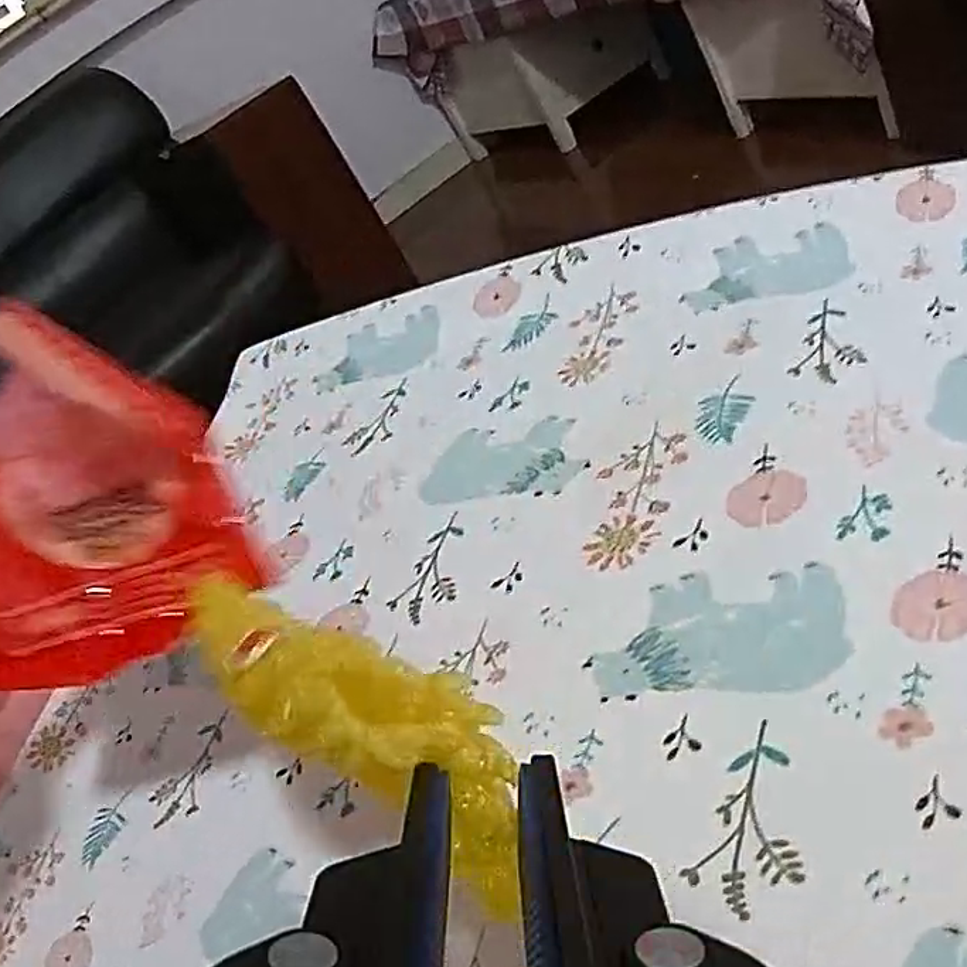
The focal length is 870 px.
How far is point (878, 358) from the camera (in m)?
0.244
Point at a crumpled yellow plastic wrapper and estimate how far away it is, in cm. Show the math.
Pixel: (340, 680)
Edges: (340, 777), (425, 669)
Apparent size = √((425 - 340)² + (777 - 669)²) = 137 px
Actual size ≈ 2.5 cm
Depth = focal length × actual size / apparent size = 870 × 2.5 / 137 = 15.9 cm
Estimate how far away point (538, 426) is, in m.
0.304
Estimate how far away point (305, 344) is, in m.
0.427
